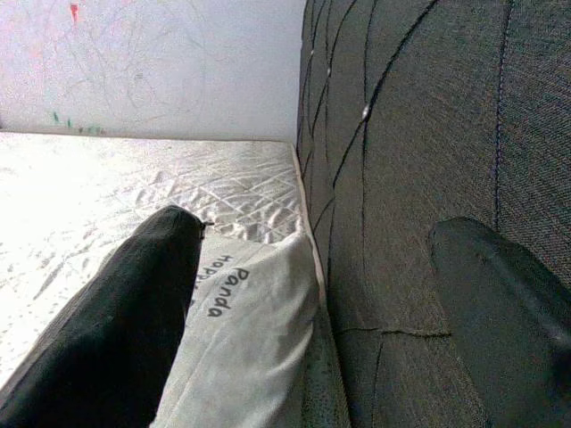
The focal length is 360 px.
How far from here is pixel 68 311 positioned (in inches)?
2.39

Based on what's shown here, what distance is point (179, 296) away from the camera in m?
0.084

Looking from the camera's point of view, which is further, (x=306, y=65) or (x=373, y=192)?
(x=306, y=65)

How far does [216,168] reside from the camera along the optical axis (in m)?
1.076

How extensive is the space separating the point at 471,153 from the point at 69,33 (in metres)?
1.293

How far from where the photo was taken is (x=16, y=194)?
913mm

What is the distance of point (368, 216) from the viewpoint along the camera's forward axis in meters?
0.406

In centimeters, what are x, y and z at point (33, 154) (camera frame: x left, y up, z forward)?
(77.1, 17.4, 110.4)

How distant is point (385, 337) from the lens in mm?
345

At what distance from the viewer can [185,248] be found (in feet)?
0.287

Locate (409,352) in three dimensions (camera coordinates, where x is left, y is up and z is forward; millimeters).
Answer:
(-95, -111, 289)

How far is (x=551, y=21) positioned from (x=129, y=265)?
19.0 centimetres

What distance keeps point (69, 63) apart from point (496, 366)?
4.615 ft

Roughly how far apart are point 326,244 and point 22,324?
0.515m

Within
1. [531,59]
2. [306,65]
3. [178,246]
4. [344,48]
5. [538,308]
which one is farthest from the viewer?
[306,65]

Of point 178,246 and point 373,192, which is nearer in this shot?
point 178,246

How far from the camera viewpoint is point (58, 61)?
115.6cm

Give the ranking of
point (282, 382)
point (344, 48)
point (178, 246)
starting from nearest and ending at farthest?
point (178, 246) → point (282, 382) → point (344, 48)

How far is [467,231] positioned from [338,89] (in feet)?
1.782

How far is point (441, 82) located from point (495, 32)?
0.060 meters

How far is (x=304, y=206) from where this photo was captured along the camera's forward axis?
0.924m

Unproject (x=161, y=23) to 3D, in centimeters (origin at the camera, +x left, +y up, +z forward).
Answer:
(38.3, 56.8, 109.9)

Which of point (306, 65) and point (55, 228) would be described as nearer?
point (55, 228)
